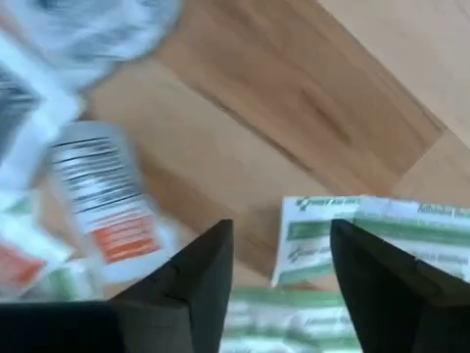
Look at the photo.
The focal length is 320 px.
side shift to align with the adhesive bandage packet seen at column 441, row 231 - Right: 2.7 in
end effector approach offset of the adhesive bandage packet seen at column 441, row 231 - 0.8 in
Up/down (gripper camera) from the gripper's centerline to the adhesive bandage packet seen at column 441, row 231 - Down
